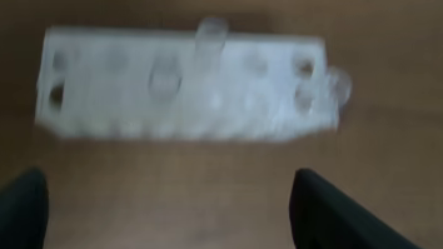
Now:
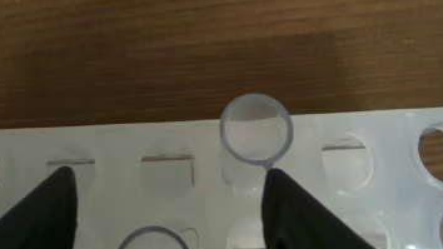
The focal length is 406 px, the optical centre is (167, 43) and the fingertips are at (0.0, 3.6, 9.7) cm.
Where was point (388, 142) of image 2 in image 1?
[279, 59]
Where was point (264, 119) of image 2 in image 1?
[216, 34]
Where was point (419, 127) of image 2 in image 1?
[295, 53]
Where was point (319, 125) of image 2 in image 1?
[245, 48]
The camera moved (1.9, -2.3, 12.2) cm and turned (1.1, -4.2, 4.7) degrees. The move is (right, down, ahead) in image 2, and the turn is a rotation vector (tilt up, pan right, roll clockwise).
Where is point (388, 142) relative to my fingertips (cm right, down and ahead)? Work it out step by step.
Same point in image 1: (279, 59)
Lens distortion: small
Corrected for the turn = (279, 59) rotated by (-1.1, 4.2, -4.7) degrees = (313, 57)
Parallax in y = 57 - 142 = -85 px
Pixels from centre = 57 - 43 = 14 px
Depth = (focal length · move down - pixels from centre · move ahead) / parallax = (406 · (-2.3) - 14 · 12.2) / (-85) = (-933.8 - 170.8) / (-85) = -1104.6 / (-85) = 13.0 cm
Right of the camera = (x - centre x) · depth / focal length = (388 - 167) · 13.0 / 406 = 7.1 cm
Down from the camera = (y - centre y) · depth / focal length = (142 - 43) · 13.0 / 406 = 3.2 cm
From the fingertips = (right, down, depth) - fingertips = (7.1, 3.2, 13.0) - (0.0, 3.6, 9.7) = (7.1, -0.4, 3.3) cm
Between the fingers? no
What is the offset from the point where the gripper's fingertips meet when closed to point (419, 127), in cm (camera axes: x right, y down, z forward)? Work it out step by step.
Same point in image 1: (295, 53)
Lens distortion: small
Corrected for the turn = (295, 53) rotated by (-1.1, 4.2, -4.7) degrees = (329, 49)
Parallax in x = 329 - 419 = -90 px
Pixels from centre = 329 - 167 = 162 px
Depth = (focal length · move right - pixels from centre · move ahead) / parallax = (406 · 1.9 - 162 · 12.2) / (-90) = (771.4 - 1976.4) / (-90) = -1205 / (-90) = 13.4 cm
Right of the camera = (x - centre x) · depth / focal length = (419 - 167) · 13.4 / 406 = 8.3 cm
Down from the camera = (y - centre y) · depth / focal length = (127 - 43) · 13.4 / 406 = 2.8 cm
From the fingertips = (right, down, depth) - fingertips = (8.3, 2.8, 13.4) - (0.0, 3.6, 9.7) = (8.3, -0.8, 3.7) cm
Between the fingers? no
